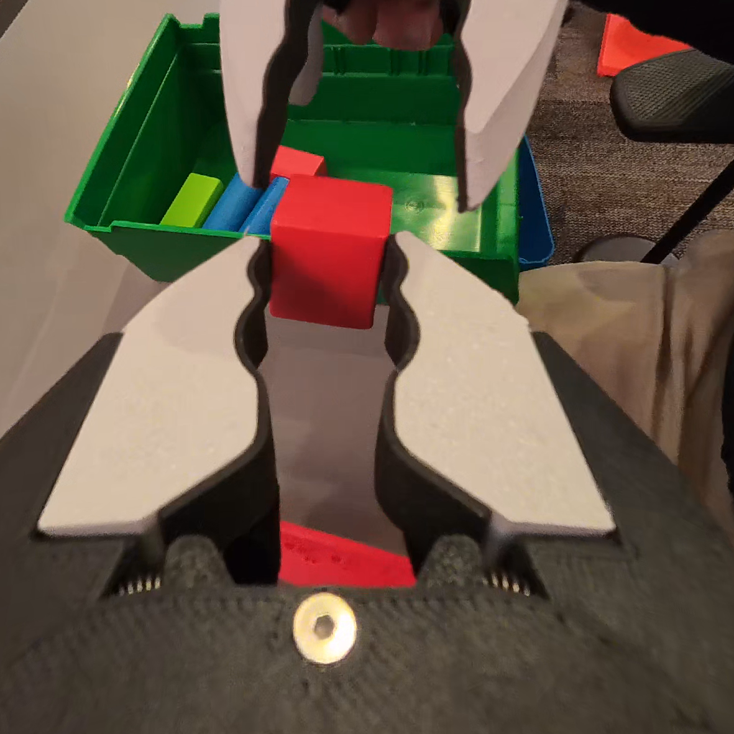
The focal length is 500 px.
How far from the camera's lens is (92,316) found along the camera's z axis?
38.9cm

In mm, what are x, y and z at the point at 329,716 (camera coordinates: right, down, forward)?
(-4, 29, 49)

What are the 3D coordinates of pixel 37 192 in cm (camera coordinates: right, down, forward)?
(-31.8, -16.9, 43.3)

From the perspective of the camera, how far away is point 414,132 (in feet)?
1.41

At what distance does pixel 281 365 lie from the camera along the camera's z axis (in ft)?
1.21

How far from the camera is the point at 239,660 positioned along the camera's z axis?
2.02 inches

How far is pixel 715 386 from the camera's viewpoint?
0.34m

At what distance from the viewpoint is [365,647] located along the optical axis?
53 mm

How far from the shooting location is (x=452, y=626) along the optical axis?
0.06 m

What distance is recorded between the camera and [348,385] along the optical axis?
36.1 centimetres

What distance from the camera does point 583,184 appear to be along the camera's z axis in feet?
3.98
